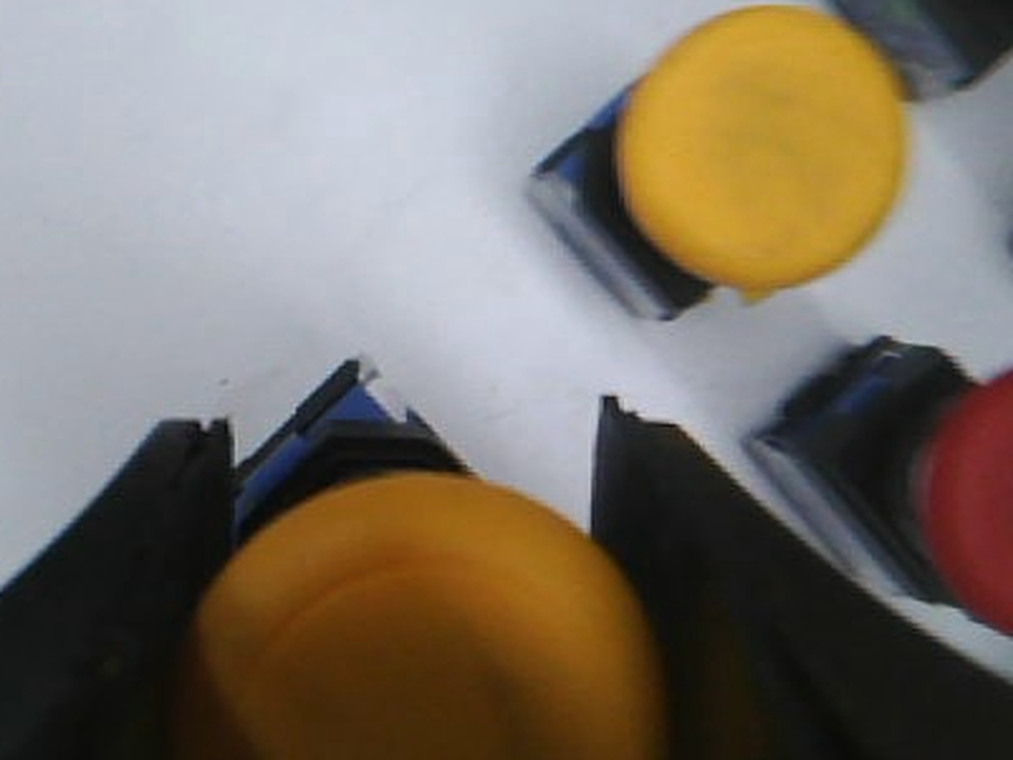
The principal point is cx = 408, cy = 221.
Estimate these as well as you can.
In the camera's frame, with x right, y up, z backward, what is the (x, y, z) position of the yellow button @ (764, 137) in centimetres? Answer: (4.6, 1.1, -16.0)
